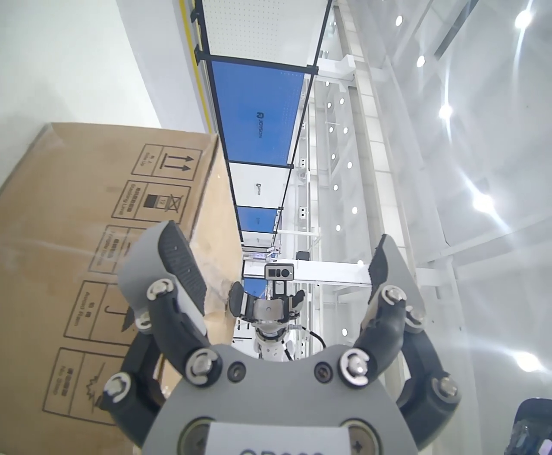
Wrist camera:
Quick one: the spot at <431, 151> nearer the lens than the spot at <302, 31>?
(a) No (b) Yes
a
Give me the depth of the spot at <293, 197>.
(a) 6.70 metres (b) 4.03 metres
a
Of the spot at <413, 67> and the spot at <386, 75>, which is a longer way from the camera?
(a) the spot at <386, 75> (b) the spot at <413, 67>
a
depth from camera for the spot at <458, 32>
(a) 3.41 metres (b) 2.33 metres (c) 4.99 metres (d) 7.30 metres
a
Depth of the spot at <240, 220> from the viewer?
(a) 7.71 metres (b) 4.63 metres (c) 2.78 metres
b
